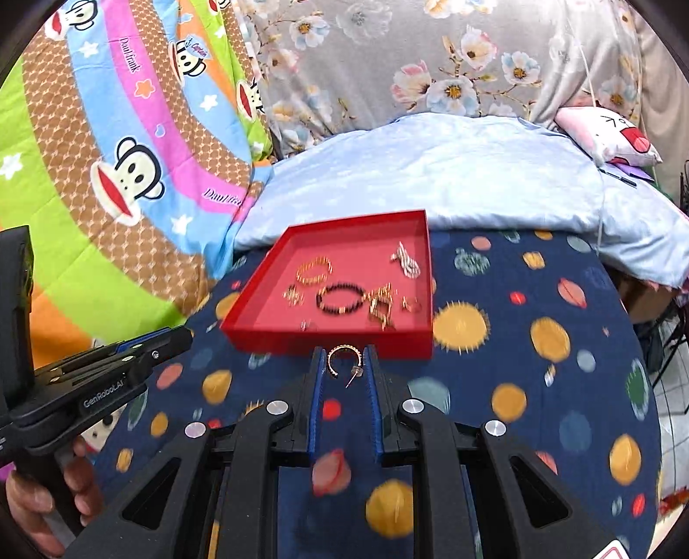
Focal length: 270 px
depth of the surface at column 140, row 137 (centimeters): 44.4
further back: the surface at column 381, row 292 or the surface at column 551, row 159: surface at column 551, row 159
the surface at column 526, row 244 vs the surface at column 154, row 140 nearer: surface at column 526, row 244
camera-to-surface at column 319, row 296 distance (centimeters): 36.6
